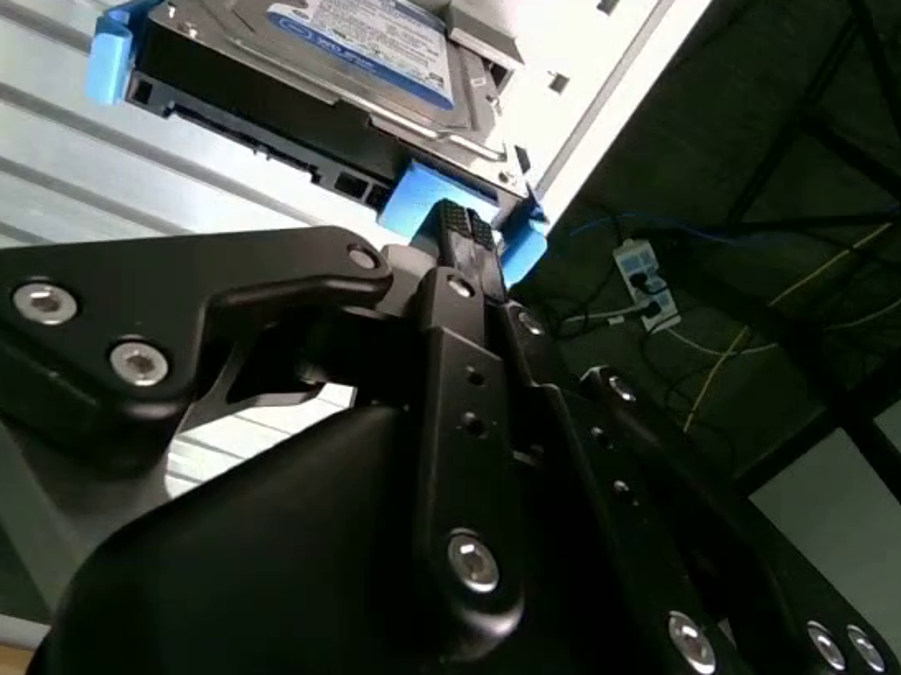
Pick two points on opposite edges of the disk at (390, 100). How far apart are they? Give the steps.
True size ≈ 9.8 cm
Endpoints: (166, 2), (516, 156)
Size in pixels = √((516 - 166)² + (156 - 2)²) = 382 px
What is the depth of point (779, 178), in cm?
121.6
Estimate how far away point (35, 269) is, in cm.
7.5
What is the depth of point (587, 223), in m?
1.283
